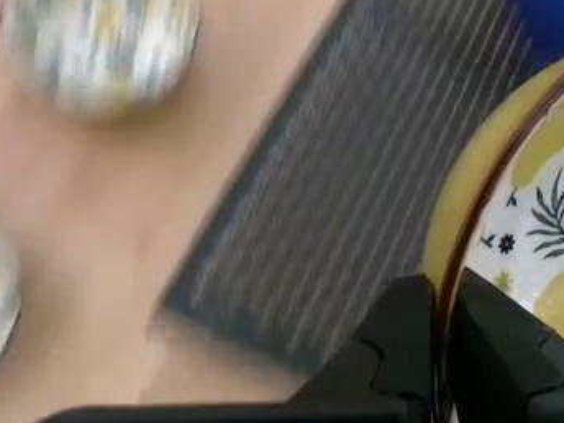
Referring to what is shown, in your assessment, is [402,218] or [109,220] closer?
[402,218]

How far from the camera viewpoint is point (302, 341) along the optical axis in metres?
0.248

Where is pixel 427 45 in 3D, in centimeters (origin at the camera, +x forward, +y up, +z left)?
(30.9, 10.1, -8.8)

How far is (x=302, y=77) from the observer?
0.963 ft

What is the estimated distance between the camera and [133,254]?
1.280 feet

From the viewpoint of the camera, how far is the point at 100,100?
0.382 metres

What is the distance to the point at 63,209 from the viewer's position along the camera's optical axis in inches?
15.56

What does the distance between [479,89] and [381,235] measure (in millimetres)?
112

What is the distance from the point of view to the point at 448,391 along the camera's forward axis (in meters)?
0.091

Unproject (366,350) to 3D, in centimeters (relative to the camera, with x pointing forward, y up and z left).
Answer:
(6.9, -1.8, -1.1)

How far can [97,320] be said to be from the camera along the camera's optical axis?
37.7cm

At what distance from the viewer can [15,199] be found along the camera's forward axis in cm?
39.4

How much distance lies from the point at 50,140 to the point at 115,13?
0.104 m

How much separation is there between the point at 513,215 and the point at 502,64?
0.717 ft

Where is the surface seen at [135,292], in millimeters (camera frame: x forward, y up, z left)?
(383, -54, 96)

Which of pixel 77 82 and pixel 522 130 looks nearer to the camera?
pixel 522 130

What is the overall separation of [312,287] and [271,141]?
79mm

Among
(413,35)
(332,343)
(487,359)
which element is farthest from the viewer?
(413,35)

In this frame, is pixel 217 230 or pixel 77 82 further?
pixel 77 82

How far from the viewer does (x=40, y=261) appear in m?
0.385

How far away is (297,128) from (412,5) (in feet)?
0.377

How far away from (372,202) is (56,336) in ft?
0.751

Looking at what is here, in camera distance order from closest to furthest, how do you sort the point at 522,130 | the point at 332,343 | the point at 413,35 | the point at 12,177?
the point at 522,130, the point at 332,343, the point at 413,35, the point at 12,177
